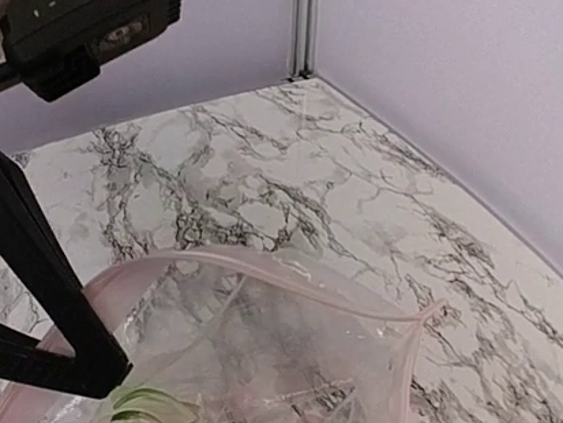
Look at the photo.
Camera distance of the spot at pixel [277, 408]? about 32.7cm
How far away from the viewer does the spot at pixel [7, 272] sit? about 40.6cm
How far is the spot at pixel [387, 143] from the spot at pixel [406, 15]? about 17.7cm
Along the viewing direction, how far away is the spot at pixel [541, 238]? about 48.5cm
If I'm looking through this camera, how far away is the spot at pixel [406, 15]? about 58.3cm
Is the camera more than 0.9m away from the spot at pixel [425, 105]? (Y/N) N
